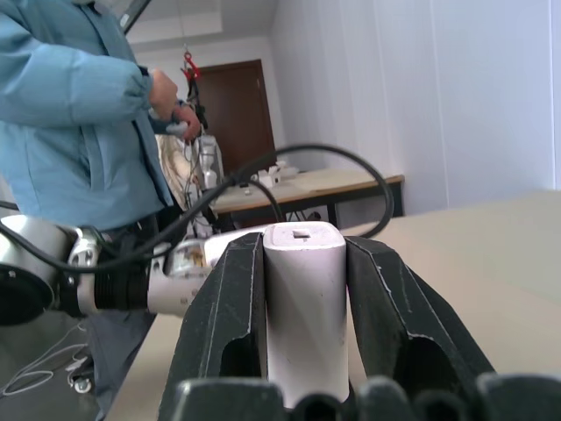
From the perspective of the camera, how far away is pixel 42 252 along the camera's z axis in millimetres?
232

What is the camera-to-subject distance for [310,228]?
9.8 centimetres

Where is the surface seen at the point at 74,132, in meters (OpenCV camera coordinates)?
(-0.432, -0.165, 0.734)

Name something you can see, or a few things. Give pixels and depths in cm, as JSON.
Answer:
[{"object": "white charger", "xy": [304, 303], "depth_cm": 9.0}]

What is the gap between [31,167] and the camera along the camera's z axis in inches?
28.07

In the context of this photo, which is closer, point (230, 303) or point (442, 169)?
point (230, 303)

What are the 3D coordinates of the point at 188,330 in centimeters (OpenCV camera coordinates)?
(-1.5, 2.1, 6.1)

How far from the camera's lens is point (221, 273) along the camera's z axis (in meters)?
0.07

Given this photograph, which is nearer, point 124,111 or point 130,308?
point 130,308

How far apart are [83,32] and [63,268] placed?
0.74 meters

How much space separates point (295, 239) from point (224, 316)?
0.04 m

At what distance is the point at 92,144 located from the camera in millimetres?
749

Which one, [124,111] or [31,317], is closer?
[31,317]

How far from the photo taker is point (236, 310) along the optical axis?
6.2 centimetres

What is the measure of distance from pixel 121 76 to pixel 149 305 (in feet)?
1.79

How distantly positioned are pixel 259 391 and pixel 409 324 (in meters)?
0.03

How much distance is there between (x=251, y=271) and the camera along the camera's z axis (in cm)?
7.2

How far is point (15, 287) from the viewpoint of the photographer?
239 mm
